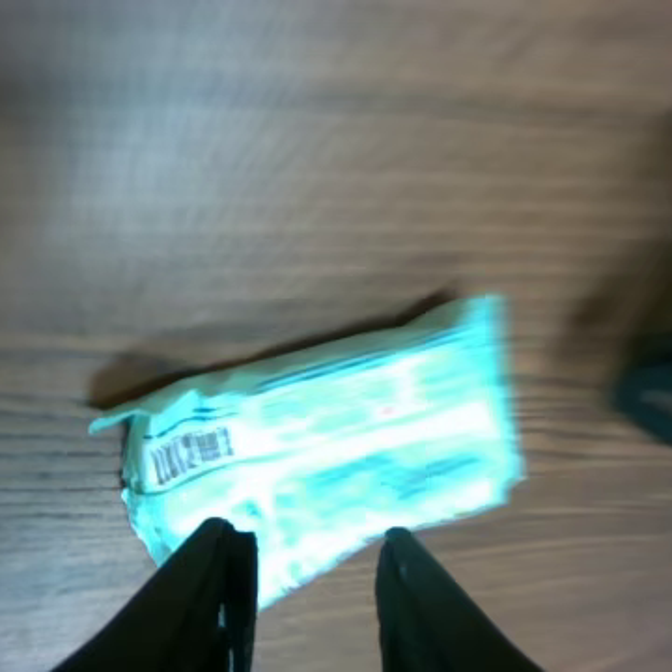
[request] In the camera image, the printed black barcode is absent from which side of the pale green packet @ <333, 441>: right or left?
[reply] right
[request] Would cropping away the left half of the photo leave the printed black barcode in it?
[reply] no
